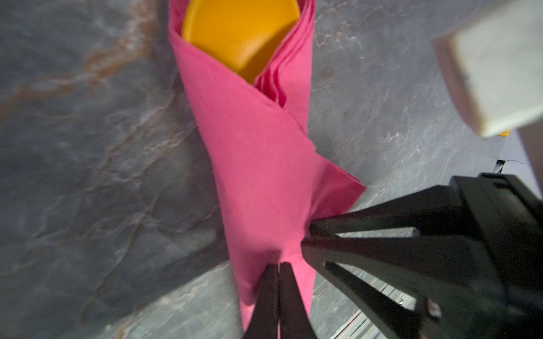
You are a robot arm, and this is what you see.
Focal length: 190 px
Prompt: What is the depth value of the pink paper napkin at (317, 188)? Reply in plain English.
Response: I'd estimate 4.6 in.

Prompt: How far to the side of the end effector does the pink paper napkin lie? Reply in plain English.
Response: Best guess: 1.1 in right.

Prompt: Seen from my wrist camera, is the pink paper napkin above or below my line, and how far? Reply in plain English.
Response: A correction of 0.9 in up.

